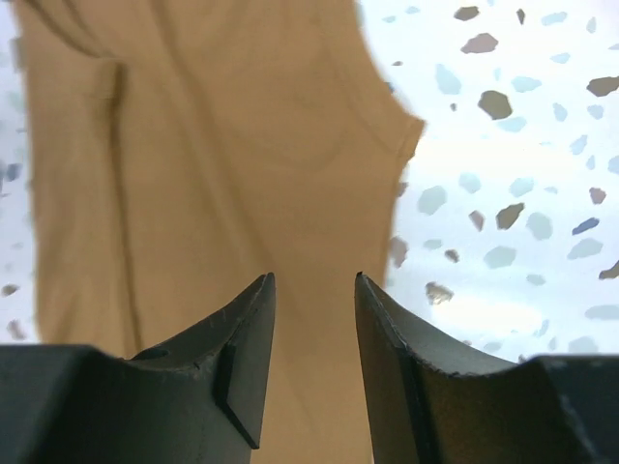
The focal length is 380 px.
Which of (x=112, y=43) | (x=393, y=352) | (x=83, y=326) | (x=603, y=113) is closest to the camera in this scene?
(x=393, y=352)

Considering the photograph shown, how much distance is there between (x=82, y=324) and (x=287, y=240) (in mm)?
189

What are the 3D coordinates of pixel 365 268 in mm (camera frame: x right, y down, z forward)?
(33, 21, 263)

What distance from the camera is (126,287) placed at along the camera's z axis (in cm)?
29.7

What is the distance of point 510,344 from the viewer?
25.6 cm

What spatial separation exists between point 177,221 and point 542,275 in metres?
0.26

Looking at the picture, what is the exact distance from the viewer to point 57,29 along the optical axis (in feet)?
0.91

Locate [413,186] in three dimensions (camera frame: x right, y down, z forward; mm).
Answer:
(64, -34, 252)

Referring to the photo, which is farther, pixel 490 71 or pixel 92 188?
pixel 92 188

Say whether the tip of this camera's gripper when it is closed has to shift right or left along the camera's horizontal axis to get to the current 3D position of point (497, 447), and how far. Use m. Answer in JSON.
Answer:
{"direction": "right", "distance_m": 0.020}

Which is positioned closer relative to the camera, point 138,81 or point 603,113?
point 603,113

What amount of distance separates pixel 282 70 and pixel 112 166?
14.7 cm

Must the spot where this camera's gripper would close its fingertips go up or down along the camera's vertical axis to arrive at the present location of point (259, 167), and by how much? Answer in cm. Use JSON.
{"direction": "up", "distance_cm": 6.7}

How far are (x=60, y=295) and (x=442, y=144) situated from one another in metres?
0.32

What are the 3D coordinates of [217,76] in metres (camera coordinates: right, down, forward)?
(-0.069, -0.112, 0.262)

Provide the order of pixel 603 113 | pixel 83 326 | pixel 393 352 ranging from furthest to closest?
pixel 83 326 > pixel 603 113 > pixel 393 352

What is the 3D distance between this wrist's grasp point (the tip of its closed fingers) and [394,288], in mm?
128

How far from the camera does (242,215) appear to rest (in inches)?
10.63

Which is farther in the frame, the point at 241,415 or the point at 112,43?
the point at 112,43

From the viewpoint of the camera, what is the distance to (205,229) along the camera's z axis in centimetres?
27.7

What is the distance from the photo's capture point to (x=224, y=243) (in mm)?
276

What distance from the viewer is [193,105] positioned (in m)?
0.27

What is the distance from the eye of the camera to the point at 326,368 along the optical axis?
27.8cm

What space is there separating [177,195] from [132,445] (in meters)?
0.26

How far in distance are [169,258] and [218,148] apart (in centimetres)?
9.1

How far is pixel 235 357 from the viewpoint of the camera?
0.248 feet

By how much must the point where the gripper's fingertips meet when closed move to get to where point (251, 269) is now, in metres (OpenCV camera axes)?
(-0.046, 0.005, 0.125)
